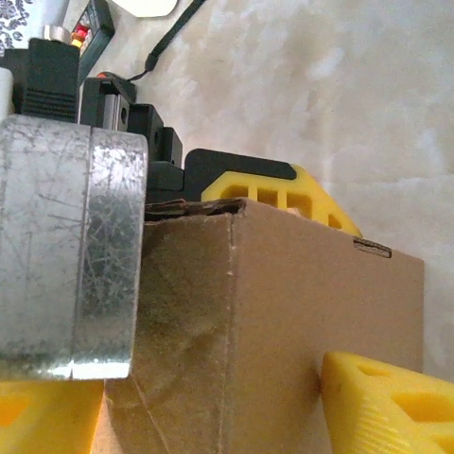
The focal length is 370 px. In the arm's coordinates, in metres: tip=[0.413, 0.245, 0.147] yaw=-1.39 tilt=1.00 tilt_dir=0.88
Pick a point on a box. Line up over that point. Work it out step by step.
Box: at (253, 288)
Spot straight below the gripper: (211, 371)
Offset right in the image ≈ 0.019 m
Offset up in the image ≈ 0.019 m
Image right, in the arm's axes = (cos(yaw), sin(yaw)) = (cos(-1.39), sin(-1.39)) = (0.180, -0.984)
Image up, in the arm's axes = (-sin(yaw), cos(yaw)) = (0.984, 0.180)
Move = offset right · image right + offset up · image up = 0.019 · (0.180, -0.984) + 0.019 · (0.984, 0.180) = (0.022, -0.015) m
New position = tip + move = (0.413, 0.245) + (0.022, -0.015) = (0.435, 0.230) m
Length of the move = √(0.022² + (-0.015)²) = 0.027 m
Lined up already (within 0.02 m)? 0.027 ≥ 0.02, so no
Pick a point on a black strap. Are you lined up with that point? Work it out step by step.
Black strap: at (153, 57)
Spot straight below the gripper: (211, 371)
Offset right in the image ≈ -0.189 m
Offset up in the image ≈ 0.270 m
Image right, in the arm's axes = (cos(yaw), sin(yaw)) = (cos(-1.39), sin(-1.39)) = (0.180, -0.984)
Image up, in the arm's axes = (-sin(yaw), cos(yaw)) = (0.984, 0.180)
Move = offset right · image right + offset up · image up = -0.189 · (0.180, -0.984) + 0.270 · (0.984, 0.180) = (0.232, 0.235) m
New position = tip + move = (0.413, 0.245) + (0.232, 0.235) = (0.645, 0.480) m
Length of the move = √(0.232² + 0.235²) = 0.330 m
Lined up (within 0.02 m)? 0.330 ≥ 0.02, so no
